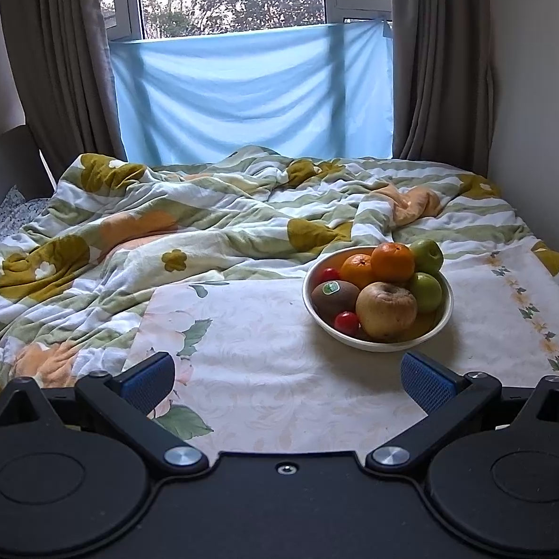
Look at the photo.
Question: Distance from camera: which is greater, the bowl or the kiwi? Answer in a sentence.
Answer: The bowl is deeper.

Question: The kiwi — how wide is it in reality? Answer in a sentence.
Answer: It's about 5.7 centimetres across.

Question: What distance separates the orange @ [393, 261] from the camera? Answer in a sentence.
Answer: I'd say 41.2 centimetres.

